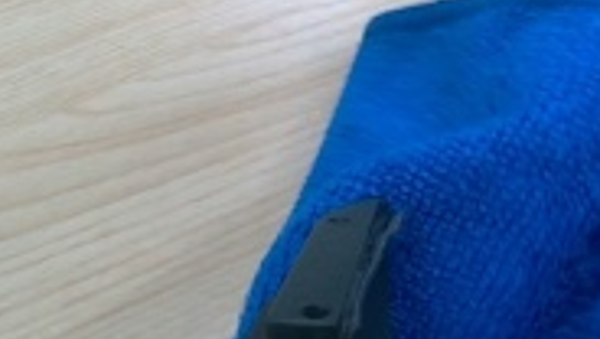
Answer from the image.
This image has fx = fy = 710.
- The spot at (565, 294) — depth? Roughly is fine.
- Approx. 10 cm
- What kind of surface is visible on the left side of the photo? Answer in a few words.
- Light wood-grain surface
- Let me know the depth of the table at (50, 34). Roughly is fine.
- Approx. 17 cm
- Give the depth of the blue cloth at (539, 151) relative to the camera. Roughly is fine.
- Approx. 11 cm
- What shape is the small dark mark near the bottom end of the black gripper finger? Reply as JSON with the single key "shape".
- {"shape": "round"}
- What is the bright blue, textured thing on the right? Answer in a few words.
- A piece of cloth
